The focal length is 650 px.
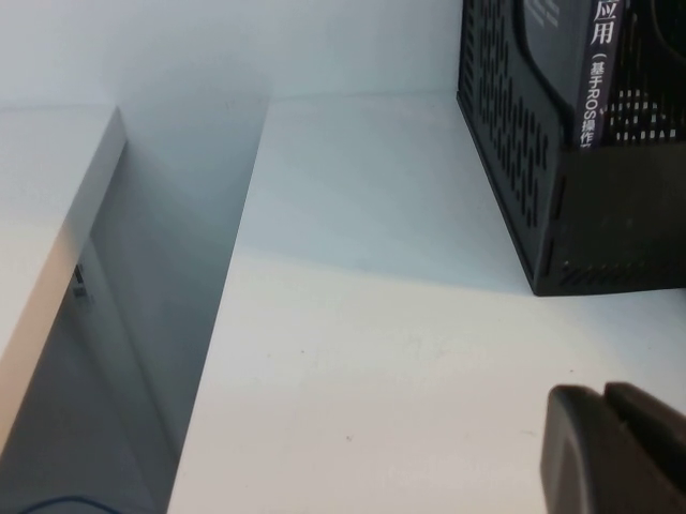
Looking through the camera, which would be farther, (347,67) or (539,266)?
(347,67)

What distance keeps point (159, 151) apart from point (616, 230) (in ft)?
1.461

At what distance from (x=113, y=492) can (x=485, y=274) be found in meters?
0.723

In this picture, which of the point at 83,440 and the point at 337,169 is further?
the point at 83,440

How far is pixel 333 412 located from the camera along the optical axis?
31.8 centimetres

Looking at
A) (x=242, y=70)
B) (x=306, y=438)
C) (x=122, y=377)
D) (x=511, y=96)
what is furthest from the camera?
(x=122, y=377)

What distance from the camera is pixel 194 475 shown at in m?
0.294

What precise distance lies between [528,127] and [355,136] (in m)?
0.198

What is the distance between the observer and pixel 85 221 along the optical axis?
51.0cm

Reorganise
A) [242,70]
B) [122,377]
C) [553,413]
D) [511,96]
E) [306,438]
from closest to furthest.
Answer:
[553,413], [306,438], [511,96], [242,70], [122,377]

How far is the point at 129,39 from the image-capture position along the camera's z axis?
570mm

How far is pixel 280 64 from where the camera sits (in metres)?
0.585

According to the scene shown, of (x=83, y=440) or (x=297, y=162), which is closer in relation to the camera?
(x=297, y=162)

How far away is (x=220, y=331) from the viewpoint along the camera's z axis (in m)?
0.367

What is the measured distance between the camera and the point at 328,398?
32.5 cm

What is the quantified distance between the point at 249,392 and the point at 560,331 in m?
0.170

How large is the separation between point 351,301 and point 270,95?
0.962ft

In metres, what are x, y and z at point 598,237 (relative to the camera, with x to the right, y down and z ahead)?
(0.139, -0.015, 0.349)

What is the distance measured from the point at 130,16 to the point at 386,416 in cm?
42.7

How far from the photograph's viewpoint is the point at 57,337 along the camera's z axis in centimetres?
72.7

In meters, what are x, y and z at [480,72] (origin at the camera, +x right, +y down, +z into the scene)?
(0.107, -0.147, 0.493)

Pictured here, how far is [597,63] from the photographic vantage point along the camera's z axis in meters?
0.293

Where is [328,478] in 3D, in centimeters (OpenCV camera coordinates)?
(-0.5, 9.5, 29.1)
